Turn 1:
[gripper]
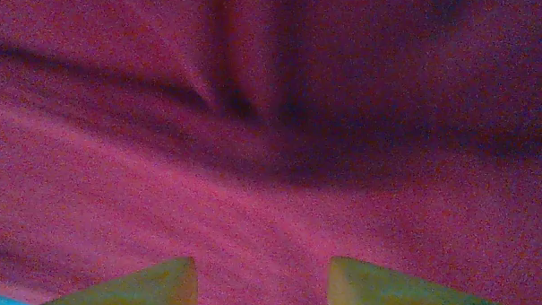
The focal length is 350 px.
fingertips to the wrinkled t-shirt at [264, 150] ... 5.1 centimeters
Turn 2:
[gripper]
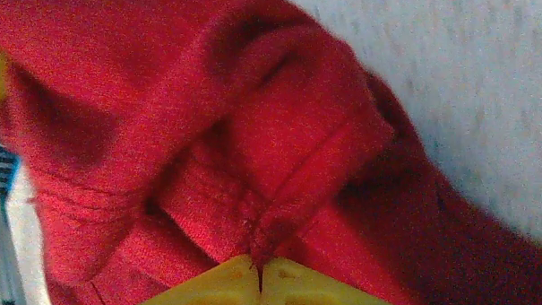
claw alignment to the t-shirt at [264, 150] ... 0.1 centimeters to the right, then 3.1 centimeters up
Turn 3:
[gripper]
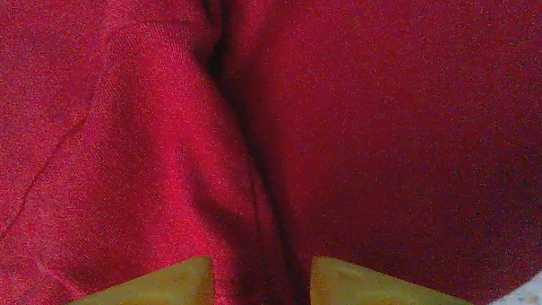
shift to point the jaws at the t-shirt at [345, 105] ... 2.6 centimeters to the right, then 3.5 centimeters up
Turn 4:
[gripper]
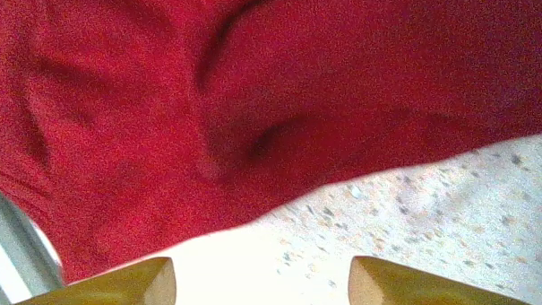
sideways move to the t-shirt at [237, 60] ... 0.8 centimeters to the left
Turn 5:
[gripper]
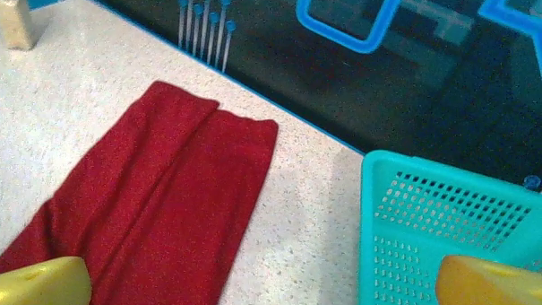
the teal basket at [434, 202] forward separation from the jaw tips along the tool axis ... 29.0 centimeters
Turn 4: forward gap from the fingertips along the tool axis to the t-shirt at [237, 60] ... 5.9 centimeters
